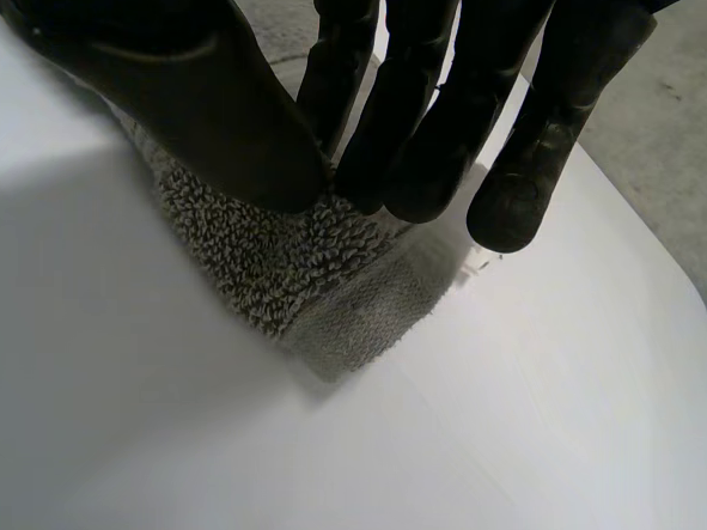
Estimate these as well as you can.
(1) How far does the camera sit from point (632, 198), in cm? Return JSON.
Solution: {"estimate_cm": 58.6}
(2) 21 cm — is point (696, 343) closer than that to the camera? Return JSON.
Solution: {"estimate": false}
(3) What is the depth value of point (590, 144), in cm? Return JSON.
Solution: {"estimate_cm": 58.5}
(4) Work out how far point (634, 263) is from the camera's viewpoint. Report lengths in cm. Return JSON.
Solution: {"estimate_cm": 44.0}
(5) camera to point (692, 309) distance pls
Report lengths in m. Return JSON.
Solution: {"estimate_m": 0.507}
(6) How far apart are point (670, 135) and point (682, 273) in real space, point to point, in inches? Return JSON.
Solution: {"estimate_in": 6.7}
